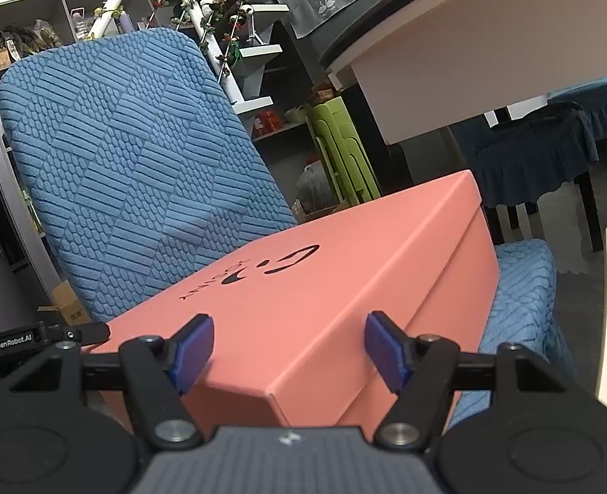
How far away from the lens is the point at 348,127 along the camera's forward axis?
67.35 inches

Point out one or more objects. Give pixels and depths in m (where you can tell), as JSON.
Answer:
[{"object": "pink lidded box", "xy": [326, 289]}, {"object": "blue-covered chair", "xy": [127, 156], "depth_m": 0.459}]

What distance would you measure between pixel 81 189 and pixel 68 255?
0.087 m

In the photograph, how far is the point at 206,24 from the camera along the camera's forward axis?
3.953ft

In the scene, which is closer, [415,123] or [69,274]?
[69,274]

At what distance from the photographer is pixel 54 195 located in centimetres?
37.9

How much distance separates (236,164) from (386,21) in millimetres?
305

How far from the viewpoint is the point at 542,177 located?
3.057 feet

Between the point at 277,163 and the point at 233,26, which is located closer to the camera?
the point at 233,26

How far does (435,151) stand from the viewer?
67.18 inches

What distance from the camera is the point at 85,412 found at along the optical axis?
0.056 meters

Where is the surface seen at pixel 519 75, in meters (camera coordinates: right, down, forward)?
(0.289, -0.222, 0.408)

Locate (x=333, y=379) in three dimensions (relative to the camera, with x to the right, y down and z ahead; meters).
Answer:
(0.010, 0.045, 0.125)

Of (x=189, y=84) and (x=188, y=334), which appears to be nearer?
(x=188, y=334)

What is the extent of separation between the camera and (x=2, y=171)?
122.9 centimetres

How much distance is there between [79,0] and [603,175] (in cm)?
276.7

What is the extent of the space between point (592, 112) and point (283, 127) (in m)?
1.825

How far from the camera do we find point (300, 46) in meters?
1.941
